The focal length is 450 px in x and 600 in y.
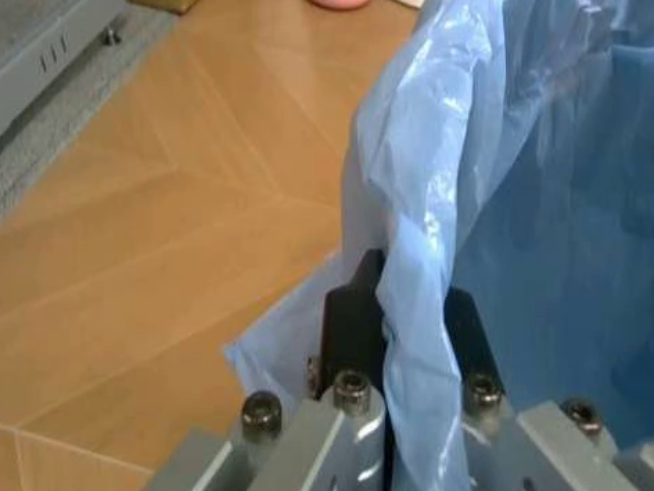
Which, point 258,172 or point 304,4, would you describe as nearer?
point 258,172

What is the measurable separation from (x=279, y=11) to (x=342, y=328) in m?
1.187

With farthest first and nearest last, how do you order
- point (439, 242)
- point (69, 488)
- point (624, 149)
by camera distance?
point (69, 488) > point (624, 149) > point (439, 242)

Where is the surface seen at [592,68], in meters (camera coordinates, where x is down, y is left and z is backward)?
(-0.046, -0.092, -0.152)

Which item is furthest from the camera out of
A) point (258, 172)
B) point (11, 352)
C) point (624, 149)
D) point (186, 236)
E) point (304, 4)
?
point (304, 4)

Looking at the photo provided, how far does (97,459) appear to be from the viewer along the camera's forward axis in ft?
1.675

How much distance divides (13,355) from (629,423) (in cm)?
65.7

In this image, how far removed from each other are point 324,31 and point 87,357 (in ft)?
2.689

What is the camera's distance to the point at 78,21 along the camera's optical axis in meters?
0.921

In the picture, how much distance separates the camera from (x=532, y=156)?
170mm

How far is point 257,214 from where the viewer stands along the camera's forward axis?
756mm

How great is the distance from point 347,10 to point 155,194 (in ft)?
2.326

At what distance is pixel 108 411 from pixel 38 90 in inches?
20.62

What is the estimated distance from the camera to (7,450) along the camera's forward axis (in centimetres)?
51.1

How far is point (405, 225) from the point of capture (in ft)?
0.322

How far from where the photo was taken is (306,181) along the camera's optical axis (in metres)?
0.815

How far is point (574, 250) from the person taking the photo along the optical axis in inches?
7.40

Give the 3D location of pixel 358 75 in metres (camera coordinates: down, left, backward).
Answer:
(-0.289, -0.074, -1.038)

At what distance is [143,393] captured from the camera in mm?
561

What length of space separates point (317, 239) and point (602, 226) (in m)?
0.565

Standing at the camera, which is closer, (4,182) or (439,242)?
(439,242)

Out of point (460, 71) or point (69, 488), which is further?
point (69, 488)

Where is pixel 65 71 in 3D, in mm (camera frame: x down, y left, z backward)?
(-261, 522, -947)
